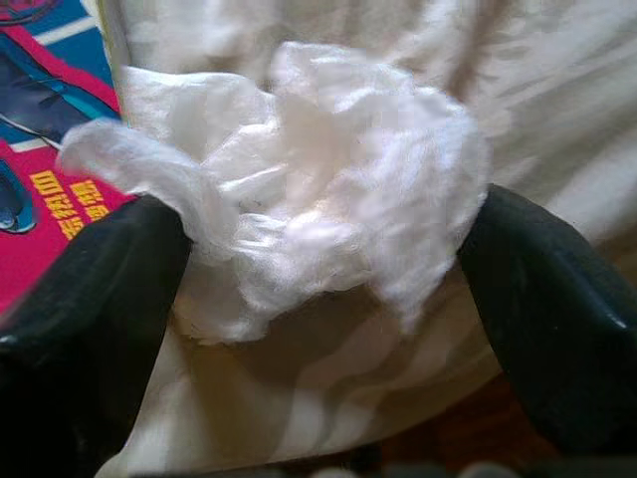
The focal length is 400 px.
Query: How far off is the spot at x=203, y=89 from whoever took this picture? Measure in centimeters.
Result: 9.8 cm
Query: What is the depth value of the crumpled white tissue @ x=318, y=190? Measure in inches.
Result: 3.7 in
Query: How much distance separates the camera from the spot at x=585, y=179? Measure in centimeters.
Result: 11.4 cm
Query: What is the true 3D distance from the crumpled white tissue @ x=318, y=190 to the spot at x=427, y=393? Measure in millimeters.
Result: 91 mm
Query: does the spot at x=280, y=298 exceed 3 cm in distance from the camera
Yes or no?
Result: Yes
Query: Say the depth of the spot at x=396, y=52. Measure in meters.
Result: 0.108 m
